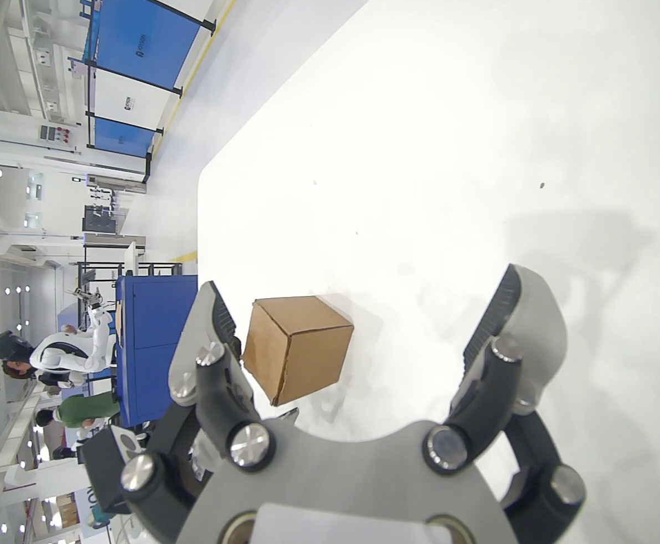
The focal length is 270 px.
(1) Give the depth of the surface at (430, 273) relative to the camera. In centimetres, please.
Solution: Approx. 23.0 centimetres
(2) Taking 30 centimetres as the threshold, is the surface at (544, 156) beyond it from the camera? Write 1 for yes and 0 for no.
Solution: 0
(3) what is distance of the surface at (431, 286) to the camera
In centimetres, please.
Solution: Approx. 22.9 centimetres
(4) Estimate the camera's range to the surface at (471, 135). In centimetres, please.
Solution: Approx. 20.4 centimetres
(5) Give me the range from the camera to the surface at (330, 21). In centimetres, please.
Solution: Approx. 148.4 centimetres
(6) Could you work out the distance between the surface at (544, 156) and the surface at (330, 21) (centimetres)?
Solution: Approx. 192.2 centimetres
